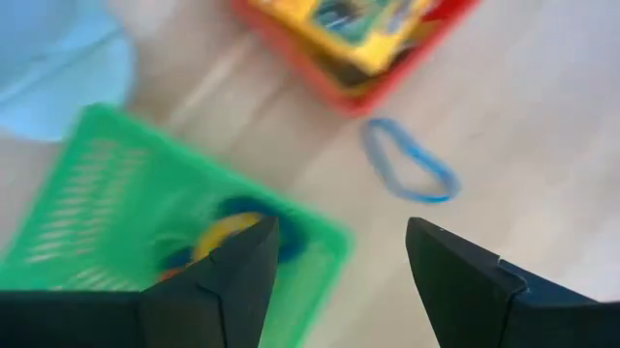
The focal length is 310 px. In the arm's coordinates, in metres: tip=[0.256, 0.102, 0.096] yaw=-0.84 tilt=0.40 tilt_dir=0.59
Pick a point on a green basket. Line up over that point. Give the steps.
Green basket: at (115, 222)
Going straight down, the gripper lands at: (327, 219)
Offset right in the picture ≈ -0.136 m
Offset up in the picture ≈ -0.005 m
Picture right, in the arm's axes = (cos(yaw), sin(yaw)) = (cos(-0.84), sin(-0.84)) = (0.667, -0.745)
Picture up, in the arm's axes = (-sin(yaw), cos(yaw)) = (0.745, 0.667)
Move = offset right * picture right + offset up * picture up = -0.136 * (0.667, -0.745) + (-0.005) * (0.745, 0.667) = (-0.094, 0.098) m
Goal = tip + move = (0.256, 0.102) + (-0.094, 0.098) = (0.162, 0.200) m
Length of the move = sqrt((-0.094)^2 + 0.098^2) = 0.136 m
Lined up to begin with (within 0.02 m)? 0.136 >= 0.02, so no
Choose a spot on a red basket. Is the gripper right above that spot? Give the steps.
Red basket: at (355, 102)
Going straight down, the gripper lands at: (327, 219)
Offset right in the picture ≈ 0.014 m
Offset up in the picture ≈ 0.061 m
Picture right, in the arm's axes = (cos(yaw), sin(yaw)) = (cos(-0.84), sin(-0.84)) = (0.667, -0.745)
Picture up, in the arm's axes = (-sin(yaw), cos(yaw)) = (0.745, 0.667)
Move = offset right * picture right + offset up * picture up = 0.014 * (0.667, -0.745) + 0.061 * (0.745, 0.667) = (0.055, 0.030) m
Goal = tip + move = (0.256, 0.102) + (0.055, 0.030) = (0.311, 0.132) m
Length of the move = sqrt(0.055^2 + 0.030^2) = 0.063 m
Lined up (within 0.02 m)? 0.063 >= 0.02, so no
